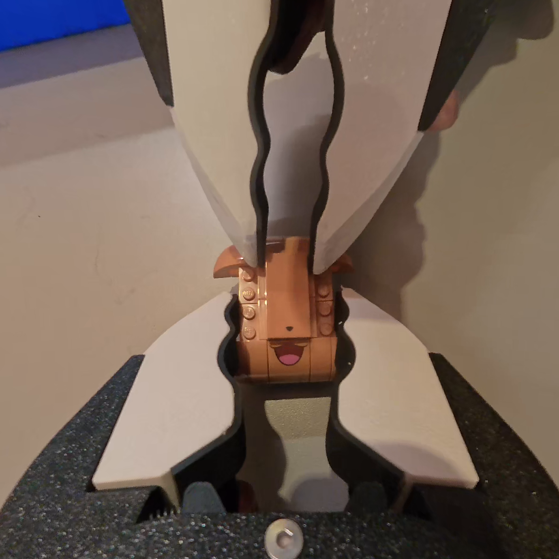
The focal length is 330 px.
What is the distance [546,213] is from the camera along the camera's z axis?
0.177 m

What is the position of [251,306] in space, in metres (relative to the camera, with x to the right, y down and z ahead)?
(-0.010, 0.012, 0.129)

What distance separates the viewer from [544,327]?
154 millimetres

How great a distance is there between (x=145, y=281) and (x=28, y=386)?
0.245ft

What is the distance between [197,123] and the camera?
0.322ft

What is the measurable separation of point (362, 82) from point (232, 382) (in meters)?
0.083

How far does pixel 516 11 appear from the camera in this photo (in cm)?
23.4

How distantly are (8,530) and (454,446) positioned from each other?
8.3 cm

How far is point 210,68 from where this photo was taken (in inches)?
3.62

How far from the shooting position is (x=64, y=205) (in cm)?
19.5

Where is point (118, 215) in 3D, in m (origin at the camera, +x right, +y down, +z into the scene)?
(-0.089, -0.033, 0.191)

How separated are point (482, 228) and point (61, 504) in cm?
20.2

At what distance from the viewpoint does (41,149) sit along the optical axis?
21.1 cm

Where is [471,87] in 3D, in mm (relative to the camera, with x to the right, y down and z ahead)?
(118, -114, 212)

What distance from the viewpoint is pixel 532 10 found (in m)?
0.233

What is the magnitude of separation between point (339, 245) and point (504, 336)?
10.4 cm

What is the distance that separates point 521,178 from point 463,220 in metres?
0.044

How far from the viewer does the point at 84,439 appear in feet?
0.218
